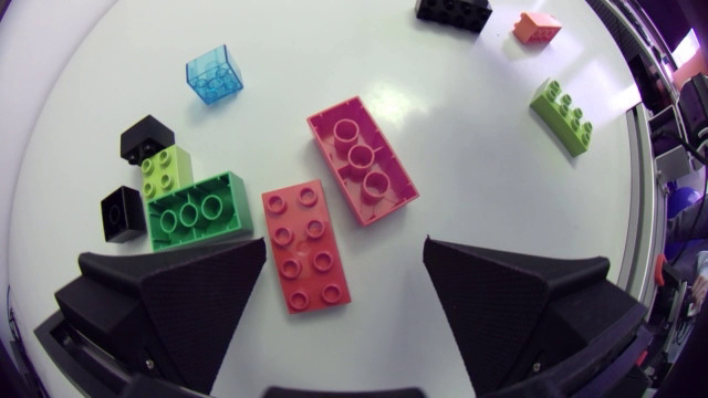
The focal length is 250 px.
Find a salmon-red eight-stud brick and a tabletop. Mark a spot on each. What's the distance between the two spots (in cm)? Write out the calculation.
Salmon-red eight-stud brick: at (304, 245), depth: about 11.5 cm
Tabletop: at (476, 132), depth: about 15.1 cm
Offset across the image: about 12.5 cm
Depth offset = 15.1 - 11.5 = 3.6 cm
Straight-line distance = sqrt(offset across the image^2 + depth offset^2) = sqrt(12.5^2 + 3.6^2) = 13.0 cm
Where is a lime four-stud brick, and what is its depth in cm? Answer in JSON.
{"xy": [166, 171], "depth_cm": 12.6}
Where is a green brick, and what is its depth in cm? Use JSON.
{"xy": [199, 210], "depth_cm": 12.0}
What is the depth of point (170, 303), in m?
0.046
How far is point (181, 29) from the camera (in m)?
0.185
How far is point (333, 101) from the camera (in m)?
0.156
